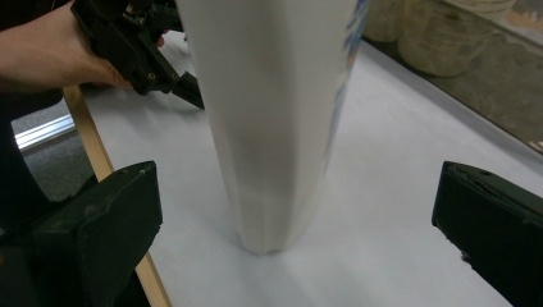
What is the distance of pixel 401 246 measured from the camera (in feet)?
0.643

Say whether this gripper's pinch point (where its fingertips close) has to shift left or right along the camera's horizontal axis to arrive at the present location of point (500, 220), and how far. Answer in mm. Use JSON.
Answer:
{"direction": "right", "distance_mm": 44}

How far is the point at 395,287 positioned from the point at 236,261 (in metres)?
0.106

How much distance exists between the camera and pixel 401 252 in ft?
0.634

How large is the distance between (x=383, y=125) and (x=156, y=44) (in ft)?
0.788

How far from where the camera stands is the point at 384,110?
0.894ft

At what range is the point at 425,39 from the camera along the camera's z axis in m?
0.273

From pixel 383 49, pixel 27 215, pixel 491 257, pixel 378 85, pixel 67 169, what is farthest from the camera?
pixel 67 169

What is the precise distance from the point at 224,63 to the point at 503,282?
93mm

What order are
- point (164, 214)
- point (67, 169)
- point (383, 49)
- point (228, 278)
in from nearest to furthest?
point (228, 278), point (164, 214), point (383, 49), point (67, 169)

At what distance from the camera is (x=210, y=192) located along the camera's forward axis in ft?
0.733

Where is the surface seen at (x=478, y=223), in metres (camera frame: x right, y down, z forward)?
(0.052, 0.017, 0.069)

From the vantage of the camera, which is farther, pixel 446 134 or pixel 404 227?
pixel 446 134

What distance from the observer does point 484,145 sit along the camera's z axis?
0.809 ft

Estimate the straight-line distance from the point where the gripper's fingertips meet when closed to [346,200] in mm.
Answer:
119

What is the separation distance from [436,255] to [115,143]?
0.276 metres

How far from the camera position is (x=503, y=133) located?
25.4cm

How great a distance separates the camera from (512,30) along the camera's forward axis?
21.2cm

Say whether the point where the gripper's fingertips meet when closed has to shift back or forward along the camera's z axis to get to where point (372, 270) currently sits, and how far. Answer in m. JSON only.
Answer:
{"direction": "forward", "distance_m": 0.074}

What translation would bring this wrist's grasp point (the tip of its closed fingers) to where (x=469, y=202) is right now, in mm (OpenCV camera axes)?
(42, 4, -41)

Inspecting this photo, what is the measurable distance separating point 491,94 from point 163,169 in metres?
0.296

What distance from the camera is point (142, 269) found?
0.190m

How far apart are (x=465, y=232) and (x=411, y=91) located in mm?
251

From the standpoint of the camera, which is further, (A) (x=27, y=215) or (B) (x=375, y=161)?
(A) (x=27, y=215)

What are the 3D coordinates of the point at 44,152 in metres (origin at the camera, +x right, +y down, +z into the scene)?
(-0.903, -0.005, 1.100)

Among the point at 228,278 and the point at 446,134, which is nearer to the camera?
the point at 228,278

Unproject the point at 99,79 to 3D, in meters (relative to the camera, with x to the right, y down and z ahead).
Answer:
(-0.151, -0.065, 0.243)
